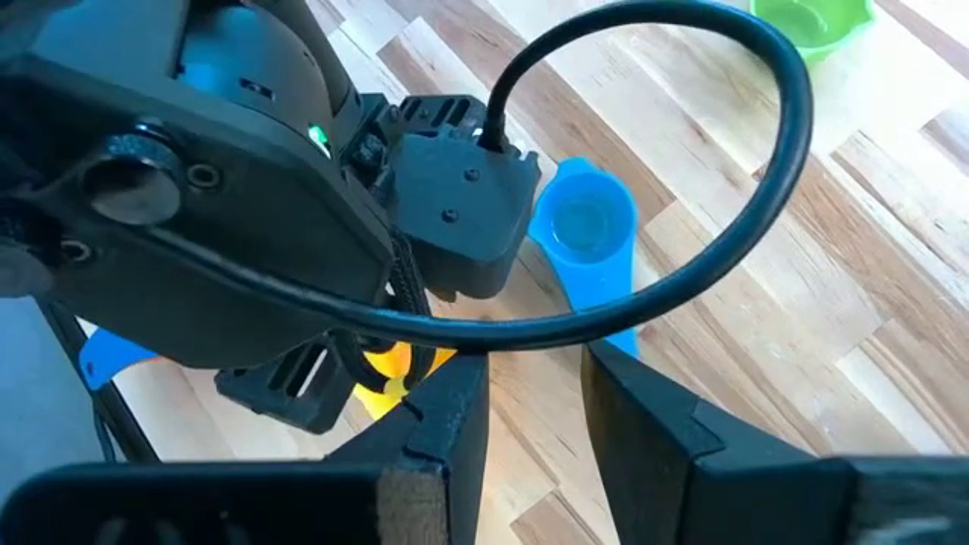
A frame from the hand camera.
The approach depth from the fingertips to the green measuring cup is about 256 mm.
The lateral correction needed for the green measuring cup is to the right.
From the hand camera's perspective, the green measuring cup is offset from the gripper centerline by 95 mm up.
